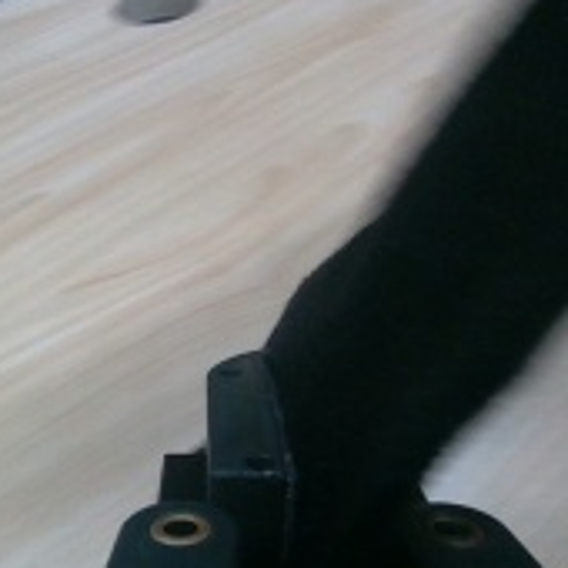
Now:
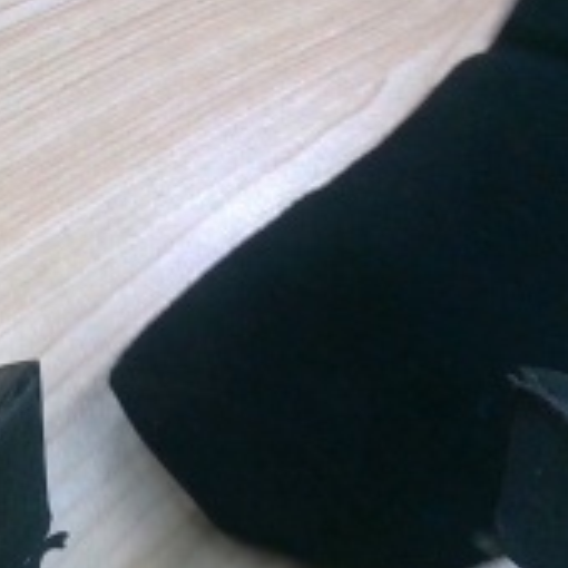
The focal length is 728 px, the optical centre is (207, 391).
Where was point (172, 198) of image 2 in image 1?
hidden
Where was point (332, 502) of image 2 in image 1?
out of view
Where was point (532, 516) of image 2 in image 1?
on the gripper
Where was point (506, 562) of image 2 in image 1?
out of view
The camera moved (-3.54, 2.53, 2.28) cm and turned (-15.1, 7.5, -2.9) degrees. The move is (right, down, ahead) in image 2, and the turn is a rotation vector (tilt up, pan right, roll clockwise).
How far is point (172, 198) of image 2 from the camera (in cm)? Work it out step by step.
Match in image 1: hidden, so can't triangulate
Estimated depth ≈ 16.9 cm
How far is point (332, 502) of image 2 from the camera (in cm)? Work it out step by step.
Match in image 1: out of view, so can't triangulate
Estimated depth ≈ 12.0 cm
